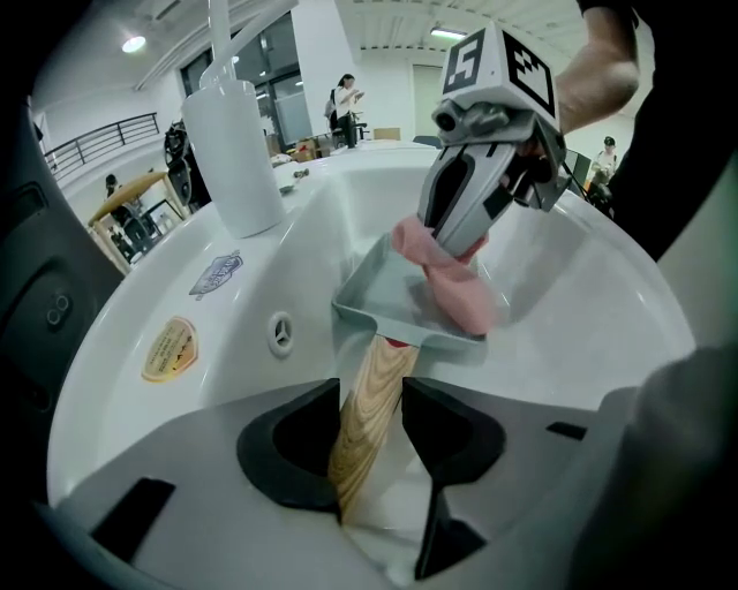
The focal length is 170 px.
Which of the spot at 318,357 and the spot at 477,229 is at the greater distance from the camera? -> The spot at 318,357 sits farther back.
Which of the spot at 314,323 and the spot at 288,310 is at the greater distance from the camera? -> The spot at 314,323 sits farther back.
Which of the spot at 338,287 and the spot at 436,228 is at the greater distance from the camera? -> The spot at 338,287 sits farther back.
